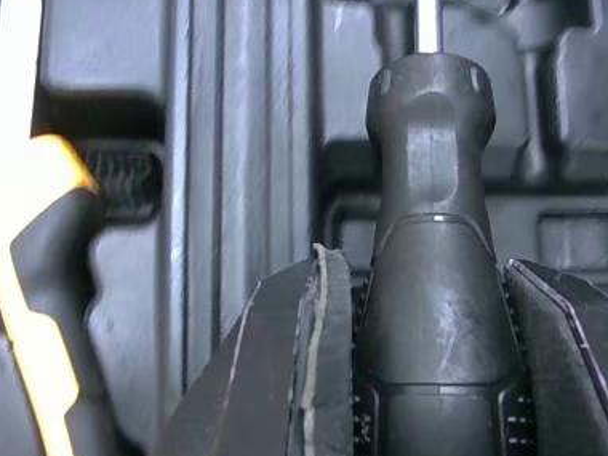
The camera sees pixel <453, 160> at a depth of 91 mm.
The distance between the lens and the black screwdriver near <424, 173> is 91 mm.
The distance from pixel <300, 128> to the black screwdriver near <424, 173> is 30 mm.
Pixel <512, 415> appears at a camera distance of 73 mm.
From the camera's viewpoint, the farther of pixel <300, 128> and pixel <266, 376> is pixel <300, 128>.
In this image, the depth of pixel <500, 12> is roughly 130 mm.
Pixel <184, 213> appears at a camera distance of 111 mm.
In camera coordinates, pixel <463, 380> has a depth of 72 mm.
